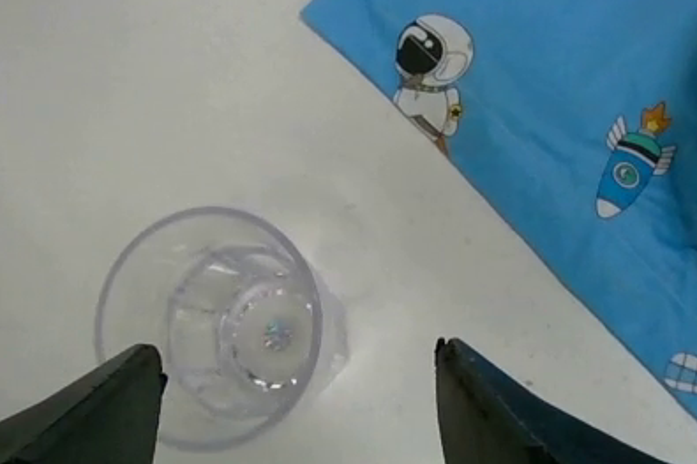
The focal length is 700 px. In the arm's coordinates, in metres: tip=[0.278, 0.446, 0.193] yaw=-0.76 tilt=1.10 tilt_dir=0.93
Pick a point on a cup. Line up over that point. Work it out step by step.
Cup: pixel (223, 329)
Going straight down, the gripper lands at: (397, 385)
Offset right in the picture ~ -0.081 m
Offset up in the picture ~ 0.028 m
Picture right, in the arm's axes = (cos(yaw), sin(yaw)) = (cos(-0.76), sin(-0.76)) = (0.725, -0.689)
Picture up, in the arm's axes = (-sin(yaw), cos(yaw)) = (0.689, 0.725)
Move = offset right * picture right + offset up * picture up = -0.081 * (0.725, -0.689) + 0.028 * (0.689, 0.725) = (-0.039, 0.076) m
Target = tip + move = (0.278, 0.446) + (-0.039, 0.076) = (0.239, 0.522) m
Distance to move = sqrt((-0.039)**2 + 0.076**2) = 0.085 m
Lined up to begin with (within 0.02 m)? 0.085 >= 0.02, so no
